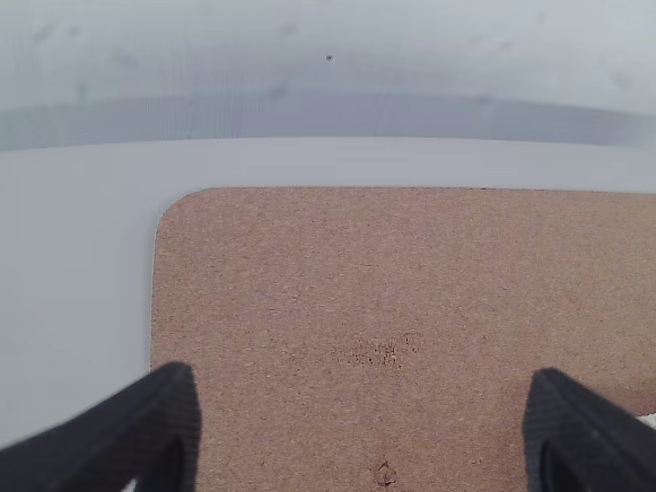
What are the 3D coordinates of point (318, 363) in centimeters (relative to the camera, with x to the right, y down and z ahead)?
(-0.5, 6.4, 33.5)

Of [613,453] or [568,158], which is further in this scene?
[568,158]

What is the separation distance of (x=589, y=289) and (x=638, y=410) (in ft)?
0.30

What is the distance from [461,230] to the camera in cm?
39.7

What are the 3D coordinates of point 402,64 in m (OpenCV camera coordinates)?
(0.088, -0.218, 0.721)

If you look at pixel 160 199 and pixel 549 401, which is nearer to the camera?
pixel 549 401

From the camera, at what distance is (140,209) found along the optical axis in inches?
14.94

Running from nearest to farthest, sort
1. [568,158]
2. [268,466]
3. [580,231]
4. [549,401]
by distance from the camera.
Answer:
[549,401] < [268,466] < [580,231] < [568,158]

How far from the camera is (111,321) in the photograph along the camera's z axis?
0.33 metres

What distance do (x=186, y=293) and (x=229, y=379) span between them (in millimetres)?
58

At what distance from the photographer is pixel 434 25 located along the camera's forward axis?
67.1 cm

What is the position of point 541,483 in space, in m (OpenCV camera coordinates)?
(0.033, 0.038, 0.087)

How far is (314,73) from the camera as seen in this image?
28.47 inches

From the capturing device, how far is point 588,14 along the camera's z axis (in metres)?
0.66

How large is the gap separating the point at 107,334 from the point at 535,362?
25.0cm

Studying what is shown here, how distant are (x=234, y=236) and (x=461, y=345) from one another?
0.491 feet

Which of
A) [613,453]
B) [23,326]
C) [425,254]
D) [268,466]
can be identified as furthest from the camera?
[425,254]

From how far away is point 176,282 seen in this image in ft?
1.16

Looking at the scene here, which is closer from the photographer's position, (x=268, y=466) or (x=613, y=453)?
(x=613, y=453)

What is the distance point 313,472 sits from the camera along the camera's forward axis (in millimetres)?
299

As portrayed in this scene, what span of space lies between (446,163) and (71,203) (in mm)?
260

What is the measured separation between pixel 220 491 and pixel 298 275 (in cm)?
13.6

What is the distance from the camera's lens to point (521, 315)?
0.37m
